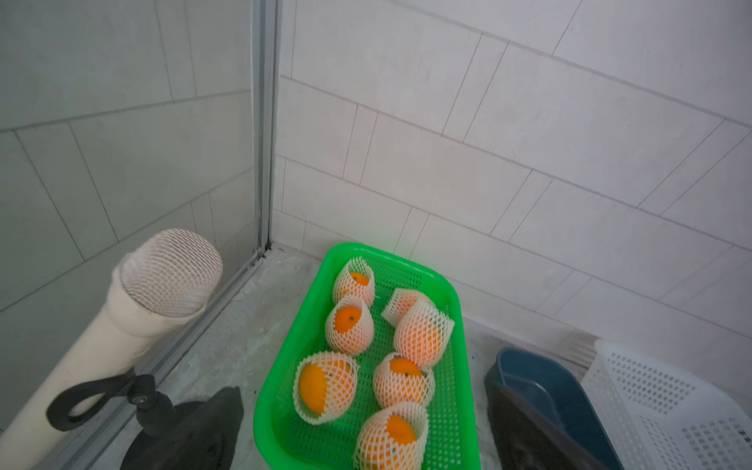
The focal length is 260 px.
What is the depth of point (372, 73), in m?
0.417
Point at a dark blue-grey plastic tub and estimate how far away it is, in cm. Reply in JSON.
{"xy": [523, 371], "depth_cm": 49.5}
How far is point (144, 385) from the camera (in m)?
0.201
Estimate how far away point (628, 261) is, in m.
0.470
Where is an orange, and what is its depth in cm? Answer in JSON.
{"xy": [348, 315], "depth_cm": 41.7}
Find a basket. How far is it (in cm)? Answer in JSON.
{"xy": [296, 444], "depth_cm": 34.3}
